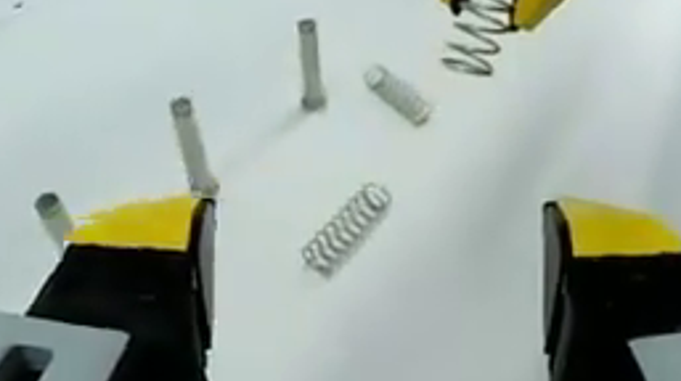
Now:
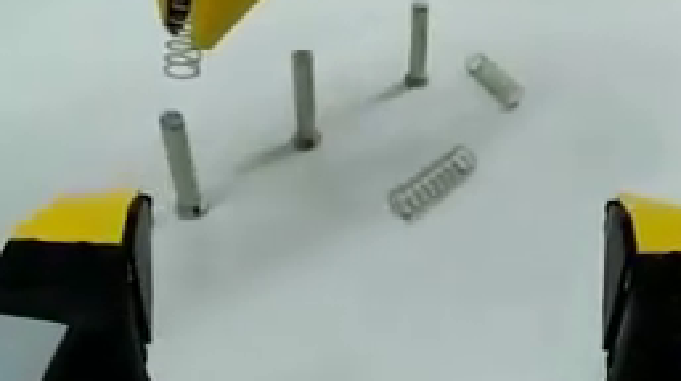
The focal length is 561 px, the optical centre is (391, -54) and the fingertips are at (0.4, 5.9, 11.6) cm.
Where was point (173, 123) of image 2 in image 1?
[51, 206]
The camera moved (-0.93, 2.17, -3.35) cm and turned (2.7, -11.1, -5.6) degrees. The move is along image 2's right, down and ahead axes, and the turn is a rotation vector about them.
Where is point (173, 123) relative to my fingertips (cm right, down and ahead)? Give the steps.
Match in image 1: (51, 206)
Lens distortion: too large to triangulate
Estimated depth: about 22.4 cm
Right of the camera: about -9.6 cm
Down from the camera: about 7.7 cm
Offset = (right, down, depth) - fingertips = (-9.6, 7.7, 22.4) - (0.4, 5.9, 11.6) = (-10.0, 1.8, 10.8) cm
Between the fingers? no
